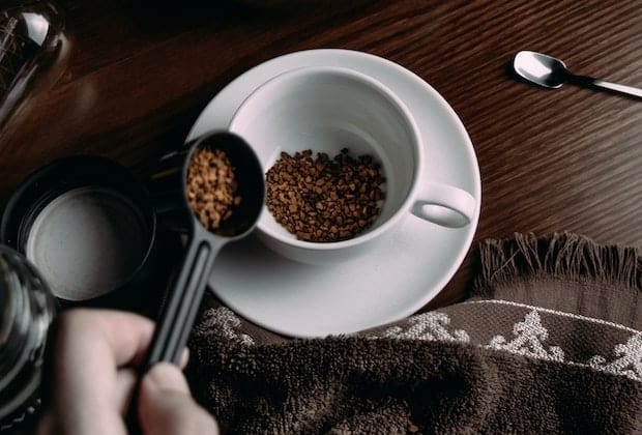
**0.08m wide hole, the white saucer at 368,272 pass or not**
No

**Tell me if the scoop handle at 183,299 would slide into a 0.03m opening without touching the sides.**
Yes

**Which is further off, the white ceramic cup at 357,131 or the scoop handle at 183,299? Reply in plain English.**
When the white ceramic cup at 357,131 and the scoop handle at 183,299 are compared by camera distance, the farther is the white ceramic cup.

**The white ceramic cup at 357,131: how wide? Reply in plain English.**
The span of the white ceramic cup at 357,131 from edge to edge is 0.099m.

**how wide would u say the cup rim at 410,129 is
Reply in plain English.**
To fit around the cup rim at 410,129, the fingers should spread 0.088m.

